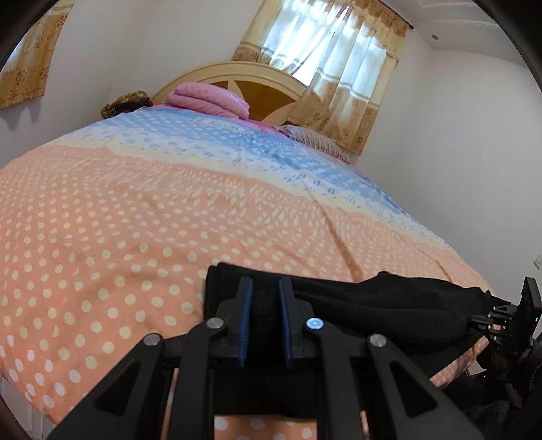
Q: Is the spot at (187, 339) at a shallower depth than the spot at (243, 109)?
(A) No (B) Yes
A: (B) Yes
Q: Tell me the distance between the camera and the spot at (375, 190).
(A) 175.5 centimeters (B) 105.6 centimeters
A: (B) 105.6 centimeters
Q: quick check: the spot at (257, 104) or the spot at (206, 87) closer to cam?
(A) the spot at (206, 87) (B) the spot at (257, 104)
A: (A) the spot at (206, 87)
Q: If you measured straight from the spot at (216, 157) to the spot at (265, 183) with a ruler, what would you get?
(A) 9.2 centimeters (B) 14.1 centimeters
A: (B) 14.1 centimeters
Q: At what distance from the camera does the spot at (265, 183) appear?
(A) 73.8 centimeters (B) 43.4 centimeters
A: (B) 43.4 centimeters
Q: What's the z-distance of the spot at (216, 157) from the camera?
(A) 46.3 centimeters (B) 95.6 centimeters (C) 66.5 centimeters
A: (A) 46.3 centimeters
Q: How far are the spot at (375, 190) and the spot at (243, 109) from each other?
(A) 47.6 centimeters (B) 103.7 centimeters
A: (B) 103.7 centimeters
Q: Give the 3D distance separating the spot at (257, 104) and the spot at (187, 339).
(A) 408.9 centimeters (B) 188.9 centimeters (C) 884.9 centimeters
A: (B) 188.9 centimeters
